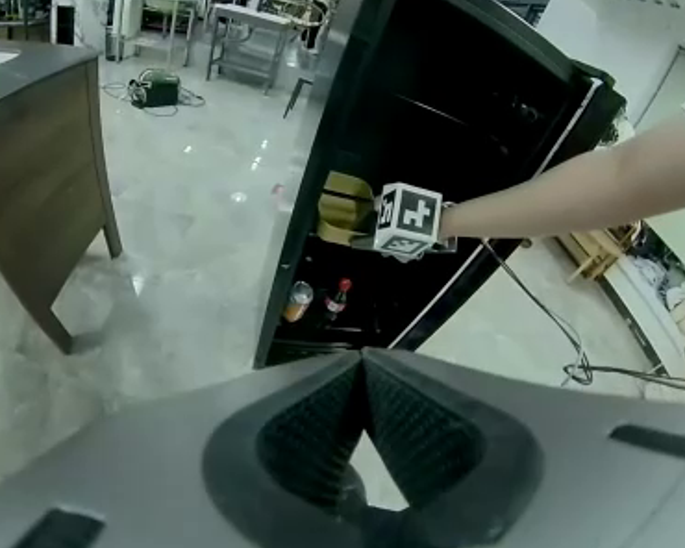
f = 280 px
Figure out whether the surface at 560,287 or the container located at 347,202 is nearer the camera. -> The container located at 347,202
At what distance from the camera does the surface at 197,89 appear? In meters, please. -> 2.06 m
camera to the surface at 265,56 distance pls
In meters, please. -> 2.37 m
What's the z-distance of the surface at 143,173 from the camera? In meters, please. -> 1.29 m
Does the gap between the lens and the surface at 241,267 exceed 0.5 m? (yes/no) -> Yes
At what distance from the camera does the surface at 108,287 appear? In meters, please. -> 0.90 m
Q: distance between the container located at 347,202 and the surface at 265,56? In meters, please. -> 2.94 m
